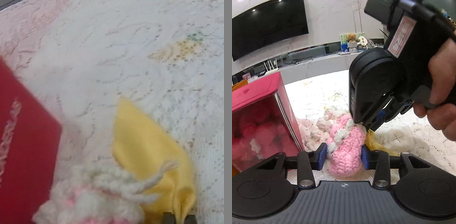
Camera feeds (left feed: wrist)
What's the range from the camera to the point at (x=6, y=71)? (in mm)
Approximately 189 mm.
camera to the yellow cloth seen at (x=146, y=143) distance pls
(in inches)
6.2 in, roughly.
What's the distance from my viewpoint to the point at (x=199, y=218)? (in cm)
Approximately 14.9 cm.
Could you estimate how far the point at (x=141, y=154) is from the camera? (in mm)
The camera is 152 mm from the point at (x=141, y=154).
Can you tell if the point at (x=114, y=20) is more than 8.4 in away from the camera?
Yes
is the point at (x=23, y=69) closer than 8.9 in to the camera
No
